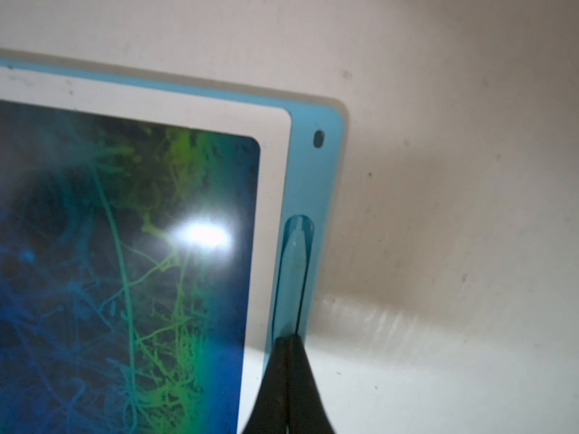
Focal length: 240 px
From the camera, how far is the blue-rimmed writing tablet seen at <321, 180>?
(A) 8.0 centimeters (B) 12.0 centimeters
(A)
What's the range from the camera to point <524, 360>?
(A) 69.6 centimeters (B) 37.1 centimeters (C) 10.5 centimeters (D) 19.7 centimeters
(C)
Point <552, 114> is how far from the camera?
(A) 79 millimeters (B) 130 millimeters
(A)
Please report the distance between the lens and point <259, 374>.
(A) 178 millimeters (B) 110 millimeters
(B)
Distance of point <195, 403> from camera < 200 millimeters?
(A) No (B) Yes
(B)
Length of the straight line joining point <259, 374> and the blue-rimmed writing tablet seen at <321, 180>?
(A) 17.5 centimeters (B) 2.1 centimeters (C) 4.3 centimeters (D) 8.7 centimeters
(D)
